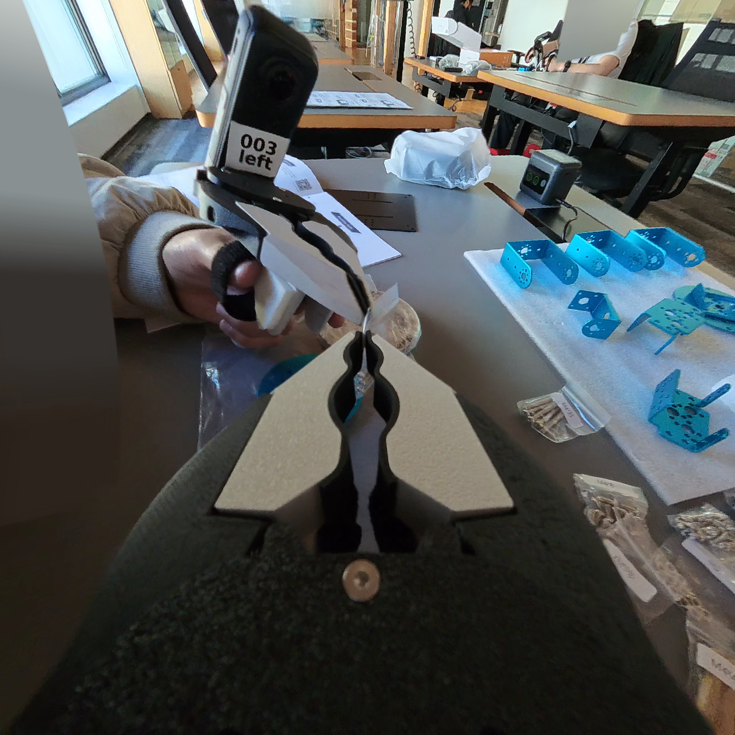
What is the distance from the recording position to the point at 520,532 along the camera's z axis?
0.196ft

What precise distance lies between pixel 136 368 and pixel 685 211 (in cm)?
380.6

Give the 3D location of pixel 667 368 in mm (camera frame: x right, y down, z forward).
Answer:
(263, 1, 271)

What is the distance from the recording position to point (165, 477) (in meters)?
0.194

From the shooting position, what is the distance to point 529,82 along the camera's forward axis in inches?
60.41

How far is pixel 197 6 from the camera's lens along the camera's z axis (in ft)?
15.577

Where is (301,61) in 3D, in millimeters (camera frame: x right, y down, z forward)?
(-38, -176, 177)

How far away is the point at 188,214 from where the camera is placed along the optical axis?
0.946ft

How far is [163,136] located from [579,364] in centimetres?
438.4

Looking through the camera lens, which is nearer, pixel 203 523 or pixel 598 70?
pixel 203 523

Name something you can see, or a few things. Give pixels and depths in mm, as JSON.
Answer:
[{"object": "bag", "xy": [384, 303], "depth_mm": 156}, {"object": "black plate", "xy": [381, 211], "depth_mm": 469}]

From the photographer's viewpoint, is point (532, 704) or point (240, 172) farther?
point (240, 172)

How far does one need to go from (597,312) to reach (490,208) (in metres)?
0.275

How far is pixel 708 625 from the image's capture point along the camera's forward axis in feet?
0.507

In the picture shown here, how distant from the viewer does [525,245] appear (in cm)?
36.8

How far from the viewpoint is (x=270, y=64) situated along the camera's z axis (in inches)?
6.81

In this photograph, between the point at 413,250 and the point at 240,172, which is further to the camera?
the point at 413,250

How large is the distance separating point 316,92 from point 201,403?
1.280 meters
